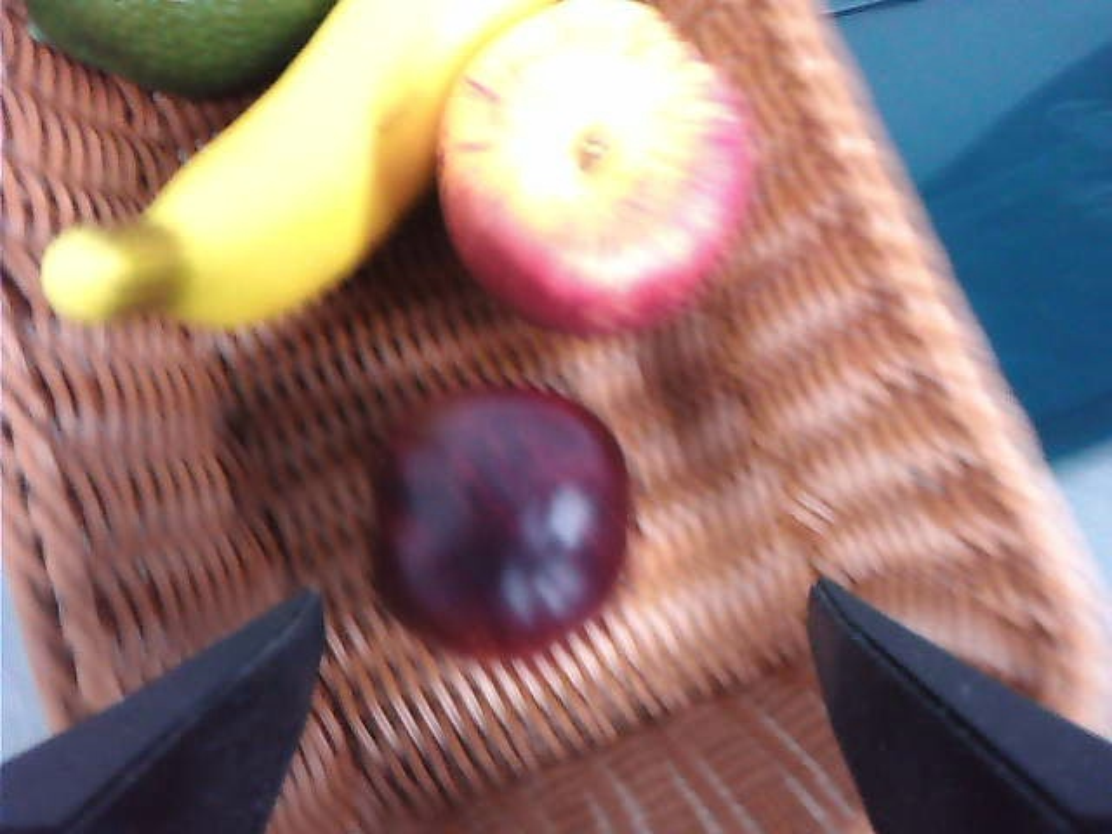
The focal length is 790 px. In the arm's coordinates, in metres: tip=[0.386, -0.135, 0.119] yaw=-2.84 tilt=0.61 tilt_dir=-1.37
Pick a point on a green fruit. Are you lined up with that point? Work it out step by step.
Green fruit: at (191, 47)
Going straight down, the gripper lands at: (564, 610)
Offset right in the image ~ -0.085 m
Offset up in the image ~ 0.129 m
Image right, in the arm's axes = (cos(yaw), sin(yaw)) = (cos(-2.84), sin(-2.84)) = (-0.955, -0.297)
Image up, in the arm's axes = (-sin(yaw), cos(yaw)) = (0.297, -0.955)
Move = offset right * image right + offset up * image up = -0.085 * (-0.955, -0.297) + 0.129 * (0.297, -0.955) = (0.119, -0.098) m
Target = tip + move = (0.386, -0.135) + (0.119, -0.098) = (0.505, -0.233) m
Length of the move = sqrt(0.119**2 + (-0.098)**2) = 0.154 m
Lined up (within 0.02 m)? 0.154 >= 0.02, so no
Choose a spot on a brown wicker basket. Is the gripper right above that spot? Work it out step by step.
Brown wicker basket: at (820, 421)
Going straight down, the gripper lands at: (564, 610)
Offset right in the image ~ 0.067 m
Offset up in the image ~ 0.047 m
Image right, in the arm's axes = (cos(yaw), sin(yaw)) = (cos(-2.84), sin(-2.84)) = (-0.955, -0.297)
Image up, in the arm's axes = (-sin(yaw), cos(yaw)) = (0.297, -0.955)
Move = offset right * image right + offset up * image up = 0.067 * (-0.955, -0.297) + 0.047 * (0.297, -0.955) = (-0.050, -0.065) m
Target = tip + move = (0.386, -0.135) + (-0.050, -0.065) = (0.336, -0.200) m
Length of the move = sqrt((-0.050)**2 + (-0.065)**2) = 0.082 m
Lined up (within 0.02 m)? 0.082 >= 0.02, so no
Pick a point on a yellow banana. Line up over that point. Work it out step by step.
Yellow banana: at (280, 207)
Going straight down, the gripper lands at: (564, 610)
Offset right in the image ~ -0.058 m
Offset up in the image ~ 0.082 m
Image right, in the arm's axes = (cos(yaw), sin(yaw)) = (cos(-2.84), sin(-2.84)) = (-0.955, -0.297)
Image up, in the arm's axes = (-sin(yaw), cos(yaw)) = (0.297, -0.955)
Move = offset right * image right + offset up * image up = -0.058 * (-0.955, -0.297) + 0.082 * (0.297, -0.955) = (0.080, -0.061) m
Target = tip + move = (0.386, -0.135) + (0.080, -0.061) = (0.466, -0.196) m
Length of the move = sqrt(0.080**2 + (-0.061)**2) = 0.101 m
Lined up already (within 0.02 m)? 0.101 >= 0.02, so no
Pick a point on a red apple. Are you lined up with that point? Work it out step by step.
Red apple: at (596, 155)
Going straight down, the gripper lands at: (564, 610)
Offset right in the image ~ 0.006 m
Offset up in the image ~ 0.090 m
Image right, in the arm's axes = (cos(yaw), sin(yaw)) = (cos(-2.84), sin(-2.84)) = (-0.955, -0.297)
Image up, in the arm's axes = (-sin(yaw), cos(yaw)) = (0.297, -0.955)
Move = offset right * image right + offset up * image up = 0.006 * (-0.955, -0.297) + 0.090 * (0.297, -0.955) = (0.021, -0.088) m
Target = tip + move = (0.386, -0.135) + (0.021, -0.088) = (0.407, -0.223) m
Length of the move = sqrt(0.021**2 + (-0.088)**2) = 0.090 m
Lined up (within 0.02 m)? 0.090 >= 0.02, so no
